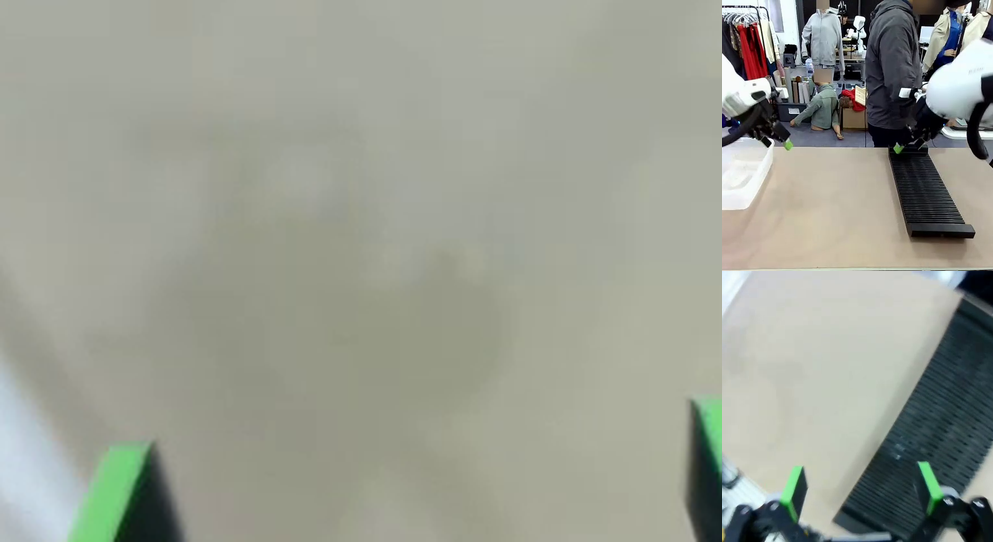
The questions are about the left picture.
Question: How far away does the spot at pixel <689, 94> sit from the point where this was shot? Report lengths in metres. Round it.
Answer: 0.37 metres

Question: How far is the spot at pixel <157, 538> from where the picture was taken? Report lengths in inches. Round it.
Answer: 5 inches

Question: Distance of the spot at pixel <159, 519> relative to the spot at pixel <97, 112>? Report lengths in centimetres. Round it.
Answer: 24 centimetres

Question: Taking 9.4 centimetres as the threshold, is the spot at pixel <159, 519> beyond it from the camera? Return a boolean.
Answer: true

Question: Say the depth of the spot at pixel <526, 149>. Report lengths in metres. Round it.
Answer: 0.37 metres

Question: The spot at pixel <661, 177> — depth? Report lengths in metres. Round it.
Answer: 0.37 metres

